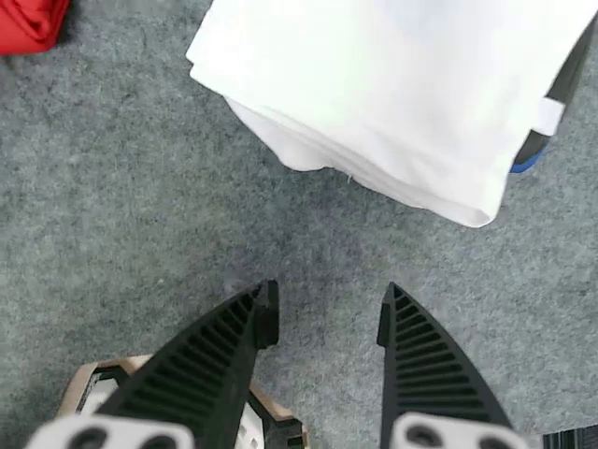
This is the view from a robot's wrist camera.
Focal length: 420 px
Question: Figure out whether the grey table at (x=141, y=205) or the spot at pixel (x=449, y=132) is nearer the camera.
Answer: spot at pixel (x=449, y=132)

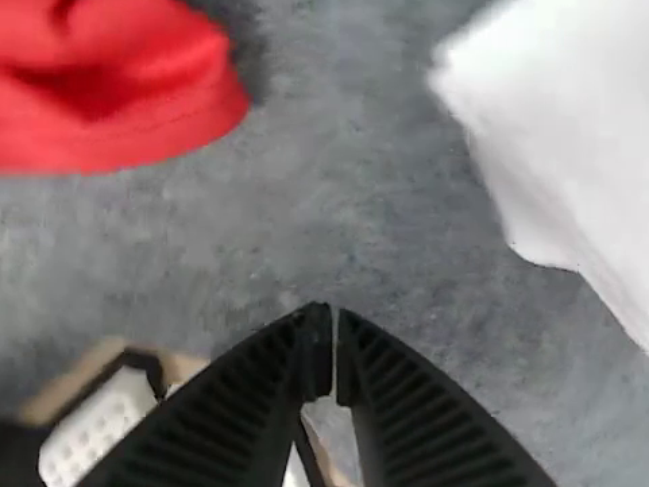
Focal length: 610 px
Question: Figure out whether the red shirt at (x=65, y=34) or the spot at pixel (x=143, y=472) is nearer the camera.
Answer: spot at pixel (x=143, y=472)

